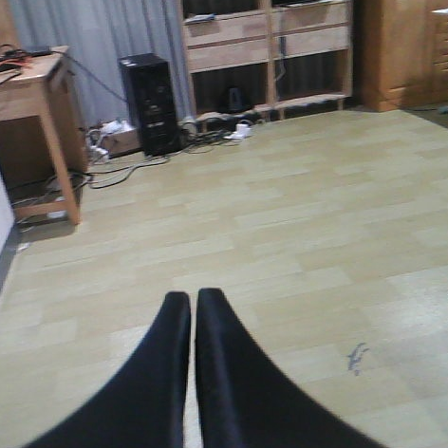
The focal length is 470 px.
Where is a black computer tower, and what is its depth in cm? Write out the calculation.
Location: (149, 102)
Edges: (142, 54), (161, 154)
Size in pixels = √((161 − 142)² + (154 − 54)²) = 102 px
Real size ≈ 67.4 cm
Distance = focal length × real size ÷ size in pixels = 470 × 67.4 ÷ 102 = 310.6 cm
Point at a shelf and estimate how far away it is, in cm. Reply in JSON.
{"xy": [266, 49], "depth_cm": 321.9}
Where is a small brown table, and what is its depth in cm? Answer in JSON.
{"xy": [28, 77], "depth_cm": 203.5}
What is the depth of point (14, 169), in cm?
292.2
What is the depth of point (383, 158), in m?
2.603
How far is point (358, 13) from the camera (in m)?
3.345
